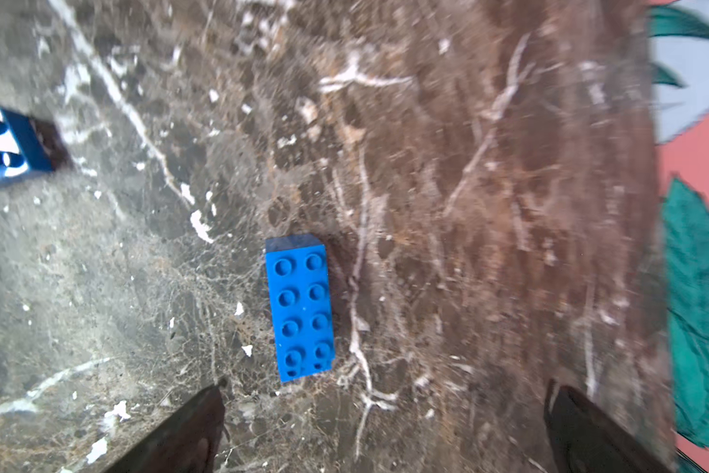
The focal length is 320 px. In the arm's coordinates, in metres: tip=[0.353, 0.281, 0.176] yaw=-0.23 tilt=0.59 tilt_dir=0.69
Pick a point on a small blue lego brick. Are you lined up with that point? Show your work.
Small blue lego brick: at (295, 254)
Where the gripper would land: (323, 310)
Gap right in the picture ≈ -0.016 m
Gap up in the picture ≈ 0.030 m
Picture right, in the arm's axes = (cos(yaw), sin(yaw)) = (cos(-0.23), sin(-0.23)) = (0.974, -0.228)
Picture up, in the arm's axes = (-sin(yaw), cos(yaw)) = (0.228, 0.974)
Move = gap right × picture right + gap up × picture up = -0.016 × (0.974, -0.228) + 0.030 × (0.228, 0.974) = (-0.009, 0.033) m
New position = tip + move = (0.353, 0.281) + (-0.009, 0.033) = (0.344, 0.314) m
Length of the move = √((-0.009)² + 0.033²) = 0.034 m
Lined up (within 0.02 m)? 0.034 ≥ 0.02, so no
